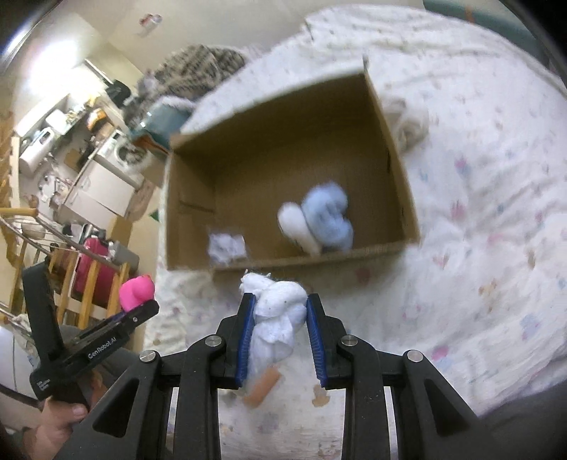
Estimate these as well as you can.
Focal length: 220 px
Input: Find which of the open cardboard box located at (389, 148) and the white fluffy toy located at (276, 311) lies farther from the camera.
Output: The open cardboard box.
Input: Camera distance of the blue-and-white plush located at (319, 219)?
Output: 8.3 inches.
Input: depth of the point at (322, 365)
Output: 2.8 inches.
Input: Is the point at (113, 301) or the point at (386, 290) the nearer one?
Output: The point at (386, 290).
